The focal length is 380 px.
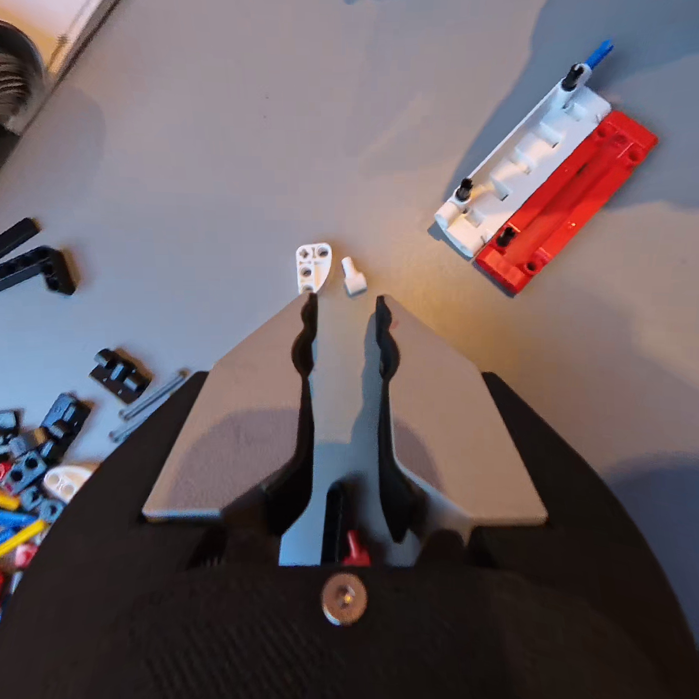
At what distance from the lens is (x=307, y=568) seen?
0.054 m

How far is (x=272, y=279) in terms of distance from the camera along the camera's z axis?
171 millimetres

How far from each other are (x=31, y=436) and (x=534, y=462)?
197mm

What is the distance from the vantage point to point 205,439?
3.05 inches

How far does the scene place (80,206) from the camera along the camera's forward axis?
0.178 m

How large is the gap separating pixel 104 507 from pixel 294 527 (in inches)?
4.37

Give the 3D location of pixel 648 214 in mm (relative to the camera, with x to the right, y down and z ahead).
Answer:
(130, -59, 163)

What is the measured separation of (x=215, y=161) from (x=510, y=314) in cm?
15.2

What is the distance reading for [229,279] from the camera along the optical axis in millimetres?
172

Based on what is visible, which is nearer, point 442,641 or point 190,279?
point 442,641

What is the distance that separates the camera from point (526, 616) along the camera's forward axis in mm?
50

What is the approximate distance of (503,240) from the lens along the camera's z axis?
154 millimetres

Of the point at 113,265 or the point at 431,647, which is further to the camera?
the point at 113,265

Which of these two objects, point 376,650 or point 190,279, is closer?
point 376,650

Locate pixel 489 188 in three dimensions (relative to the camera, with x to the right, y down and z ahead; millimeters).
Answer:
(61, -71, 163)

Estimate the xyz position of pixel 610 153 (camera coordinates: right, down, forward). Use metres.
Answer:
(0.113, -0.085, 0.162)

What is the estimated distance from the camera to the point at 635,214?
0.536 feet

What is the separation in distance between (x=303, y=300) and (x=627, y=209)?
0.488 feet

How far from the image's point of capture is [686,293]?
0.160 m

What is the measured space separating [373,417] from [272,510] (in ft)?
0.319

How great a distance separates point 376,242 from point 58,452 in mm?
167
